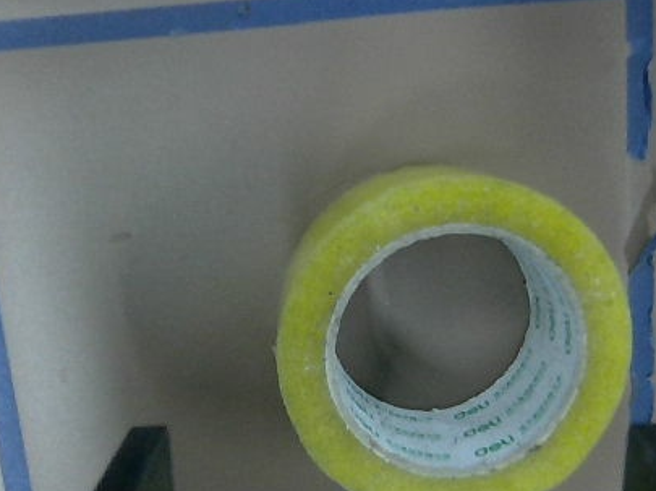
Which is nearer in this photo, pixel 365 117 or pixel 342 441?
pixel 342 441

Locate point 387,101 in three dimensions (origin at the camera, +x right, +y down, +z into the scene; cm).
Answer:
(2.1, -5.0, 26.3)

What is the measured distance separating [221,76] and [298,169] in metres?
0.04

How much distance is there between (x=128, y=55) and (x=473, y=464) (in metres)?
0.18

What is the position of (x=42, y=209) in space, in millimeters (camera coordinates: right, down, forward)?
(-98, -12, 263)

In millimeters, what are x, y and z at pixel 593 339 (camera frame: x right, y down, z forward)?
(82, 29, 232)

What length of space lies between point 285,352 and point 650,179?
14.8cm

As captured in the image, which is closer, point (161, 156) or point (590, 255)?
point (590, 255)

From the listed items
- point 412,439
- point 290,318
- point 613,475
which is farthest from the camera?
point 613,475

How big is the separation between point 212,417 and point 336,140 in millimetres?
111

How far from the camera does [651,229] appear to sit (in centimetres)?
27.5

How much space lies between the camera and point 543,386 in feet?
0.83

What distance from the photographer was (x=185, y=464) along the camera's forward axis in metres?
0.28

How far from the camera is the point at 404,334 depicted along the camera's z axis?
0.912 ft

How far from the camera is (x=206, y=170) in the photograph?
0.26 meters

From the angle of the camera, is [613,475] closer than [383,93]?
No

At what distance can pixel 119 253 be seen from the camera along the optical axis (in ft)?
0.88

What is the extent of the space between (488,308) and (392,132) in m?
0.07

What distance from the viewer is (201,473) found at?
28.3 cm

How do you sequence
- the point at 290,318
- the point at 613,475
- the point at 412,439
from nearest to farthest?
the point at 290,318 → the point at 412,439 → the point at 613,475

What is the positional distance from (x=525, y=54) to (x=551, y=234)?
7.3cm

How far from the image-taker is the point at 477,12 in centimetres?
25.9

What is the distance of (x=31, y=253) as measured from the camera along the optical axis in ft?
0.87
